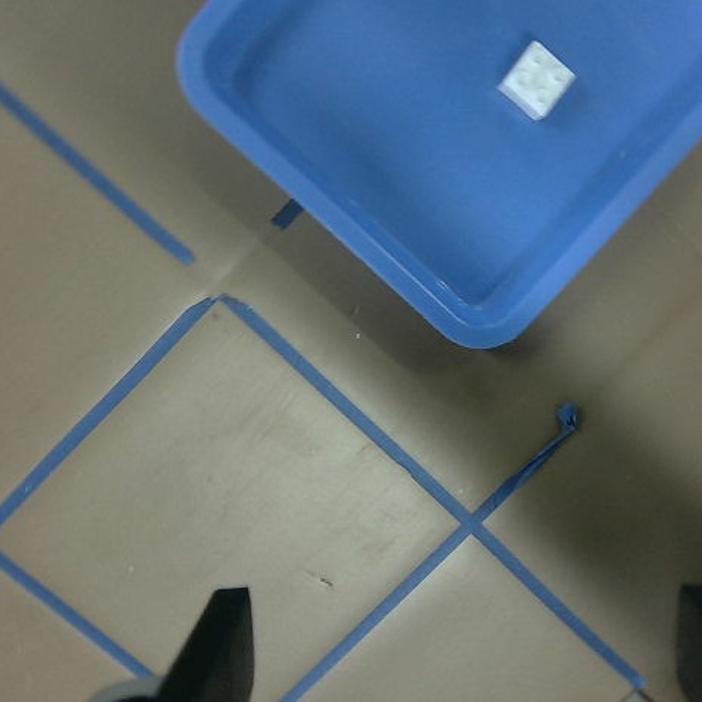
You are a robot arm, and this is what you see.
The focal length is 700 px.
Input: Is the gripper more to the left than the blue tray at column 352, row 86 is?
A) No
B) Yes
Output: A)
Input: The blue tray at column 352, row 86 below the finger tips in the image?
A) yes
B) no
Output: B)
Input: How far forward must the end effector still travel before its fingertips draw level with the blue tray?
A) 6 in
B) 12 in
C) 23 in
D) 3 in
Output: B)
